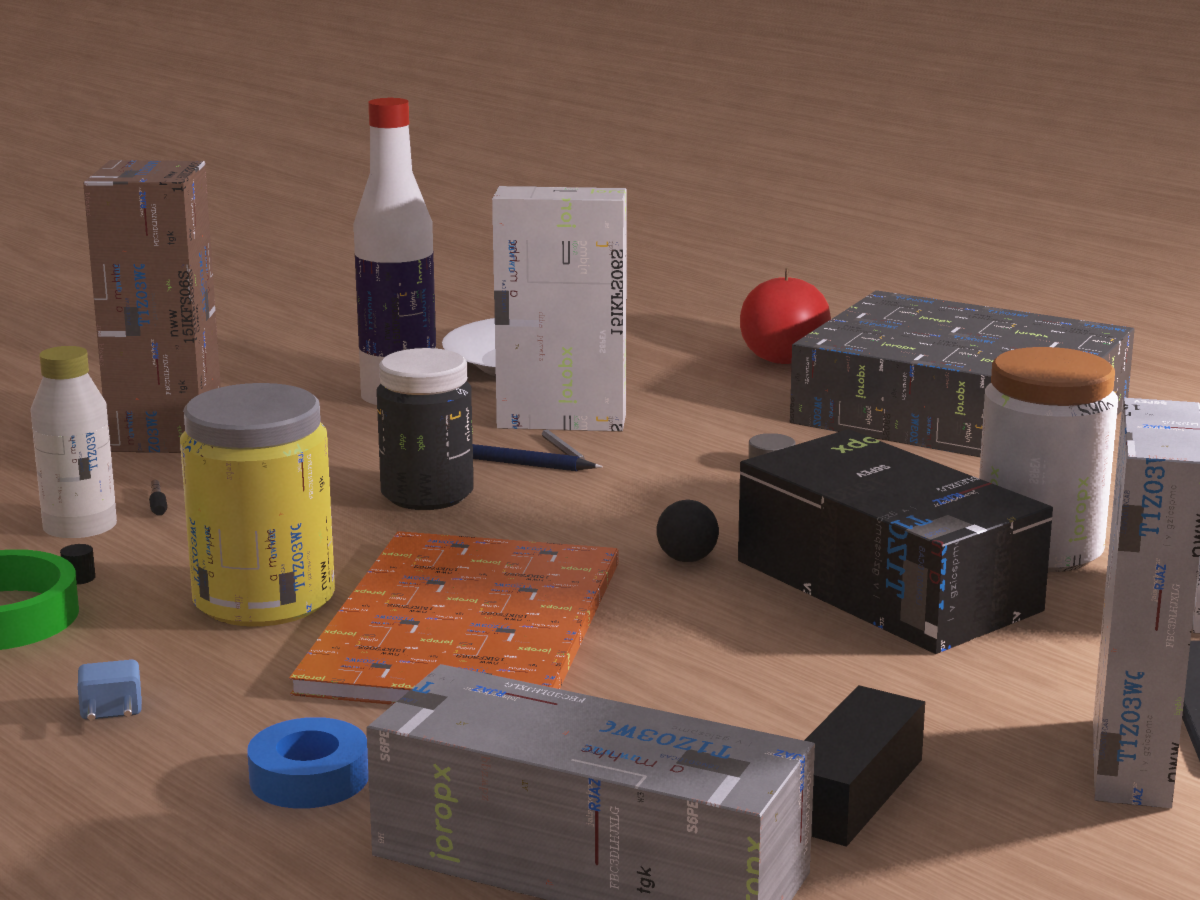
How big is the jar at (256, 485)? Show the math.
Actual span ≈ 14.6 cm
Endpoints: (249, 383), (267, 625)
Span in pixels = √((267 - 249)² + (625 - 383)²) = 243 px
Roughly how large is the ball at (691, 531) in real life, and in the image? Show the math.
Actual span ≈ 3.9 cm
Endpoints: (656, 531), (718, 531)
Span in pixels = 718 - 656 = 62 px
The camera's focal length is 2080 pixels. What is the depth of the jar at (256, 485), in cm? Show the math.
Distance = focal length · actual span / span in pixels = 2080 · 14.6 / 243 = 125.0 cm
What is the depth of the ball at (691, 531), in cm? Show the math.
Distance = focal length · actual span / span in pixels = 2080 · 3.9 / 62 = 130.8 cm
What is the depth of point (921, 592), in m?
1.197
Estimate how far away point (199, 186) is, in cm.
148.5
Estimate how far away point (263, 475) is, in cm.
119.7
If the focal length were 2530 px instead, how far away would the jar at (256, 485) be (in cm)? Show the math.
Distance = focal length · actual span / span in pixels = 2530 · 14.6 / 243 = 152.0 cm
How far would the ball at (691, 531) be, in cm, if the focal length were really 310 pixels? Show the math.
Distance = focal length · actual span / span in pixels = 310 · 3.9 / 62 = 19.5 cm
